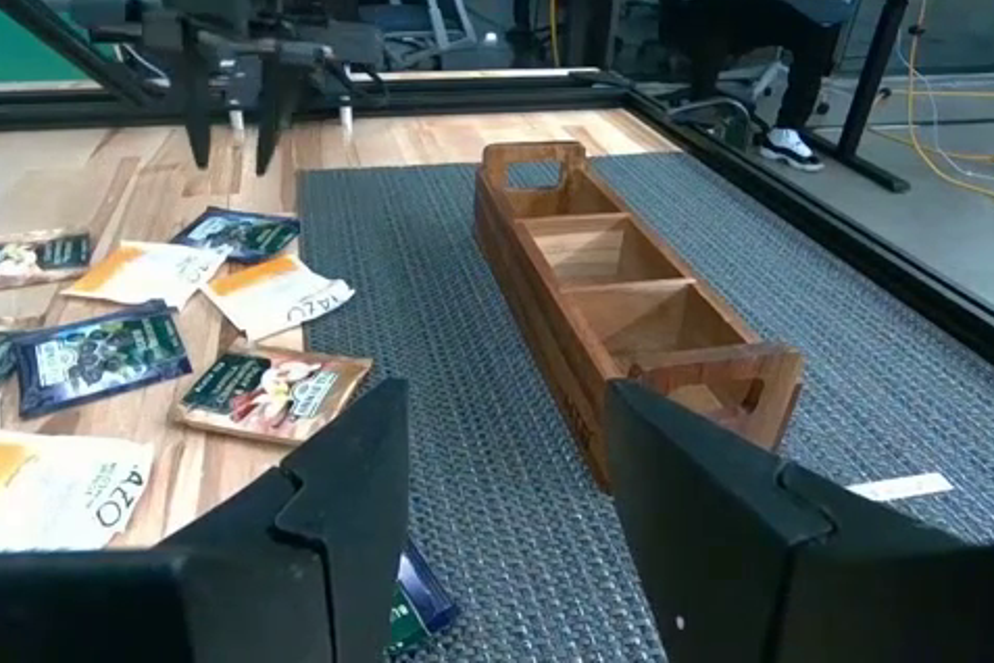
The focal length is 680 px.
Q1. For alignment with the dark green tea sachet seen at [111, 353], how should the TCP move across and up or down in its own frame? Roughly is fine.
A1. 19 centimetres to the left and 10 centimetres down.

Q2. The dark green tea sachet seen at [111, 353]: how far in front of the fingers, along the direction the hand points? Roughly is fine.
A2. 22 centimetres.

